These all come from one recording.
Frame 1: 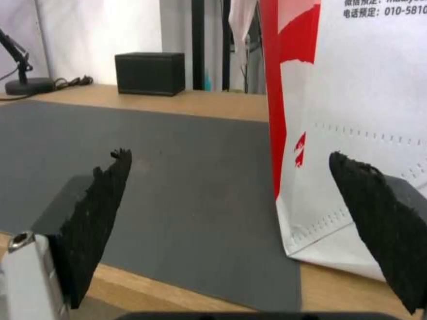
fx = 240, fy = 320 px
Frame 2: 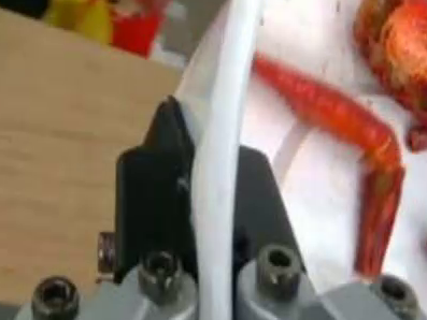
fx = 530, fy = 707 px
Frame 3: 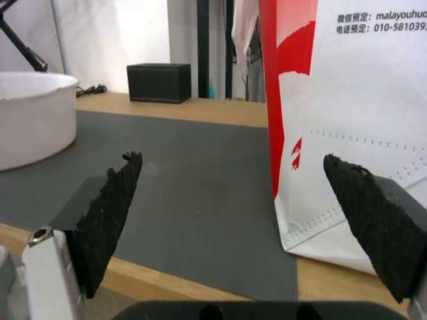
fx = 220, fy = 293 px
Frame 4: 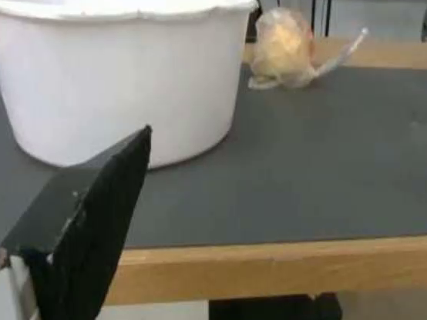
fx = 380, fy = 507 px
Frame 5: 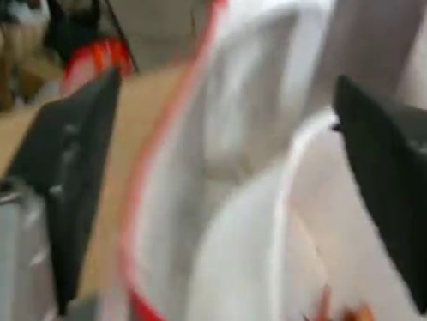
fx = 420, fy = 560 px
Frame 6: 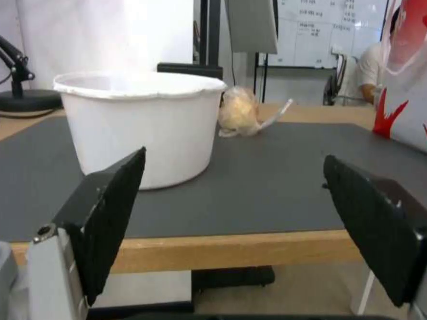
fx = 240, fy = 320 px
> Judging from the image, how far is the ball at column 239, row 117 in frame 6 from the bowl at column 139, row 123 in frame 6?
about 10.3 in
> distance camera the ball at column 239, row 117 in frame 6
about 18.8 in
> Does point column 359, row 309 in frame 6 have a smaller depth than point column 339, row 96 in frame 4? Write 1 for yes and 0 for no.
0
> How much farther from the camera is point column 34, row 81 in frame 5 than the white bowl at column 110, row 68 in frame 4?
52.3 in
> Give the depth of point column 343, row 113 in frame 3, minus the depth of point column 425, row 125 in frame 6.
-9.8 in
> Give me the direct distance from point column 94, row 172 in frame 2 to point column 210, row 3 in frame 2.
about 62.7 in
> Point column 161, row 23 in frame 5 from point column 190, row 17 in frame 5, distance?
about 6.7 in
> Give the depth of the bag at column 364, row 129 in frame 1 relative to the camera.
about 7.0 in
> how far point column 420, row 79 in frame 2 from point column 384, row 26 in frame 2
about 0.8 in
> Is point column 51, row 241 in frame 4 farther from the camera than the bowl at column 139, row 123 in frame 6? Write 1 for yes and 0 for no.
0
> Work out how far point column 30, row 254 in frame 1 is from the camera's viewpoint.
about 2.6 in
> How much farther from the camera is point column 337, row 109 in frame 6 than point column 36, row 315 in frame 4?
29.5 in
